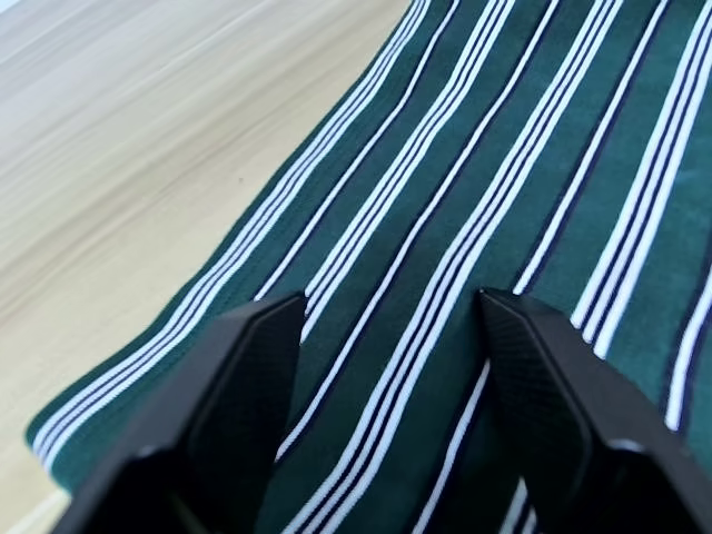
Out of point (89, 323) and point (455, 289), which is closer in?
point (455, 289)
distance from camera to point (482, 38)? (Unit: centimeters)
14.3
What's the 3D distance point (124, 96) to point (455, 289)? (Unit: centimeters)
22.6
how far away is point (482, 38) from point (352, 229)
(Unit: centimeters)
10.5
